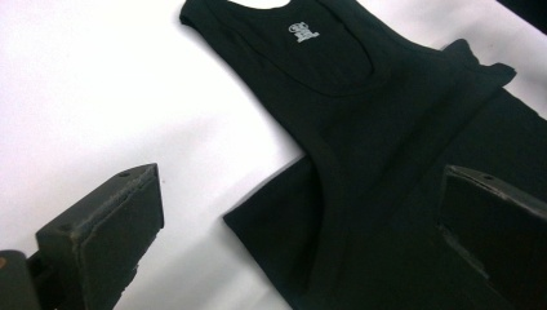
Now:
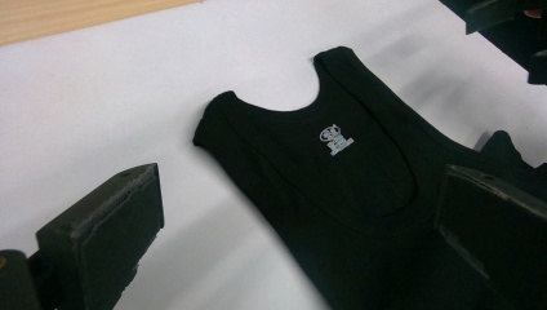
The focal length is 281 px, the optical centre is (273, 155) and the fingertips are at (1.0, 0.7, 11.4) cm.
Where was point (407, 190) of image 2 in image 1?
[364, 71]
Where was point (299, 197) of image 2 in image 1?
[267, 63]
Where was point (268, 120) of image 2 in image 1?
[244, 13]
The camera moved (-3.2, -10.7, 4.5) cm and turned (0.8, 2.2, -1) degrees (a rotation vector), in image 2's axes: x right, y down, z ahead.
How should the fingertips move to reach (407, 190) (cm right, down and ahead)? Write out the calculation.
In image 1: (364, 71)
Lens distortion: small
Without the rotation = (364, 71) rotated by (-0.8, -2.2, 1) degrees = (353, 78)
Shift in y = 78 - 190 = -112 px
Pixels from centre = 78 - 155 = -77 px
Depth = (focal length * move down - pixels from centre * move ahead) / shift = (281 * (-10.7) - (-77) * 4.5) / (-112) = (-3006.7 - (-346.5)) / (-112) = -2660.2 / (-112) = 23.8 cm
Right of the camera = (x - centre x) * depth / focal length = (407 - 273) * 23.8 / 281 = 11.3 cm
Down from the camera = (y - centre y) * depth / focal length = (190 - 155) * 23.8 / 281 = 3.0 cm
From the fingertips = (right, down, depth) - fingertips = (11.3, 3.0, 23.8) - (1.0, 0.7, 11.4) = (10.3, 2.3, 12.4) cm
Between the fingers? no
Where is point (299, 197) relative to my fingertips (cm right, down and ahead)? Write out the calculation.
In image 1: (267, 63)
Lens distortion: small
Without the rotation = (267, 63) rotated by (-0.8, -2.2, 1) degrees = (258, 67)
Shift in y = 67 - 197 = -130 px
Pixels from centre = 67 - 155 = -88 px
Depth = (focal length * move down - pixels from centre * move ahead) / shift = (281 * (-10.7) - (-88) * 4.5) / (-130) = (-3006.7 - (-396)) / (-130) = -2610.7 / (-130) = 20.1 cm
Right of the camera = (x - centre x) * depth / focal length = (299 - 273) * 20.1 / 281 = 1.9 cm
Down from the camera = (y - centre y) * depth / focal length = (197 - 155) * 20.1 / 281 = 3.0 cm
From the fingertips = (right, down, depth) - fingertips = (1.9, 3.0, 20.1) - (1.0, 0.7, 11.4) = (0.9, 2.3, 8.7) cm
Between the fingers? no
